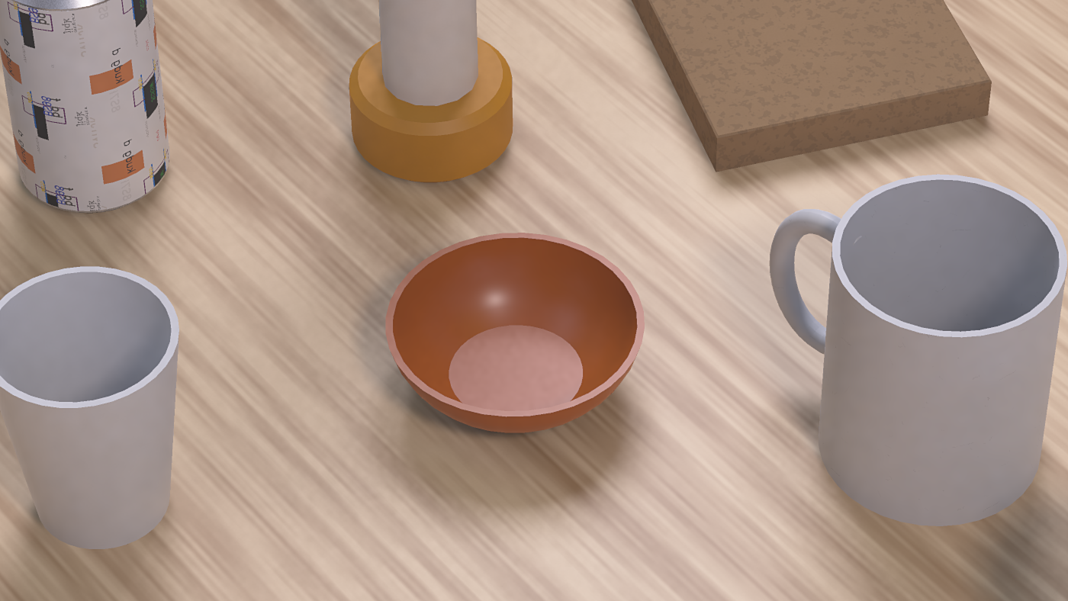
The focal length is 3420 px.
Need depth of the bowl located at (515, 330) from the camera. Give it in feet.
4.7 ft

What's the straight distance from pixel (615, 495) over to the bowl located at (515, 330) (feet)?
0.3 ft

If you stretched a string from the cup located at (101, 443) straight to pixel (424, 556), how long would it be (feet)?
0.5 ft

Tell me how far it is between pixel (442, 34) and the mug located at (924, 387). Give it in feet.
0.9 ft

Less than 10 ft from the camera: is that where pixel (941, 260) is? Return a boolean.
true

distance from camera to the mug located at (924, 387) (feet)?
4.2 ft

